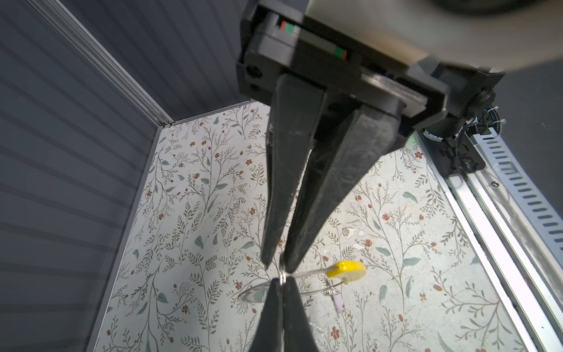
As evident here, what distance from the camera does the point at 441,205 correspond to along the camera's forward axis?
13.83 inches

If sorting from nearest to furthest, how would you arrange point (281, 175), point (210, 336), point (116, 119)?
point (281, 175) < point (210, 336) < point (116, 119)

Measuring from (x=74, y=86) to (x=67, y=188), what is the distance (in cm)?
23.5

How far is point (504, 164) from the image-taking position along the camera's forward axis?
35.6cm

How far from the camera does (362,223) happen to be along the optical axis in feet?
1.217

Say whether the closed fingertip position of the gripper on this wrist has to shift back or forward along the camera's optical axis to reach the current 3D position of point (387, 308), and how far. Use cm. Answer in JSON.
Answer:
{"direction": "forward", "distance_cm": 21.0}

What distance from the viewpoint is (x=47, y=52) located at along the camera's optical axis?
17.28 inches

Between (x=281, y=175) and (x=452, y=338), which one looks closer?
(x=281, y=175)

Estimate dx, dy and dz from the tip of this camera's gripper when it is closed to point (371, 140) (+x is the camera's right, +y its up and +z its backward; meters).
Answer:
(0.038, 0.065, 0.012)

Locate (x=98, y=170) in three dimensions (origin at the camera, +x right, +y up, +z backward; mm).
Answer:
(-463, 13, -498)

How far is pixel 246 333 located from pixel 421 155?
455 mm

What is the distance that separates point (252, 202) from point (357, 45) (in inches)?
15.61

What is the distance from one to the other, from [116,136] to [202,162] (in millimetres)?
257

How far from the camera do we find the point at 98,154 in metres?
0.504

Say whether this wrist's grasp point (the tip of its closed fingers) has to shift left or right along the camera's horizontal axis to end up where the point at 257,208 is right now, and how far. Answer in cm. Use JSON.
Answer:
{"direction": "left", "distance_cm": 5.2}

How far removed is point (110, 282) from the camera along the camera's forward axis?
0.461m

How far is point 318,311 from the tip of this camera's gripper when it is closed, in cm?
28.6

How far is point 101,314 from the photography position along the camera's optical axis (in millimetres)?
425

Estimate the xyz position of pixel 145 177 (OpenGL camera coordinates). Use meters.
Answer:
(-0.405, -0.004, -0.586)

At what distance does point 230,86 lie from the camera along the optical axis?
2.125 ft

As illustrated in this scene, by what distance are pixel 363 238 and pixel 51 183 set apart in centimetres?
63.3

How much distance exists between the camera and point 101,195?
49.4 centimetres

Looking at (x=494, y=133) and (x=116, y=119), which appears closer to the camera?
(x=494, y=133)

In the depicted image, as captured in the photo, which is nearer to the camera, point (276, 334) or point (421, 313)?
point (276, 334)

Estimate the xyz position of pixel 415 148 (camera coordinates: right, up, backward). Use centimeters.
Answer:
(27.9, 5.5, -41.3)

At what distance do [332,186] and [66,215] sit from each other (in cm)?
59.3

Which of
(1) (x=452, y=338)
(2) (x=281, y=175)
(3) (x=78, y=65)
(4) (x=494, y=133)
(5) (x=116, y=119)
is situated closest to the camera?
(2) (x=281, y=175)
